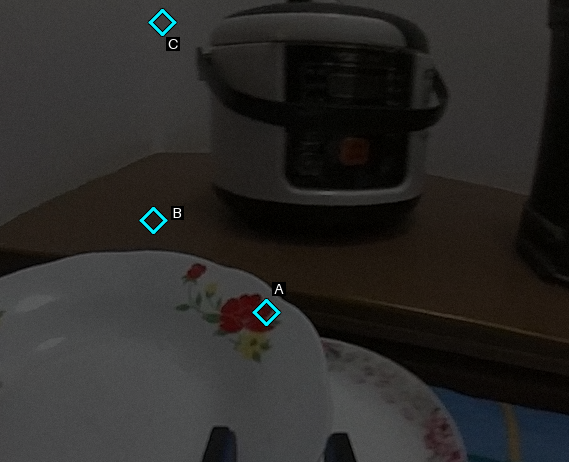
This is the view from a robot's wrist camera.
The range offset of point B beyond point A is twenty-six centimetres.
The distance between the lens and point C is sixty-six centimetres.
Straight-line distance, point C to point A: sixty-six centimetres.
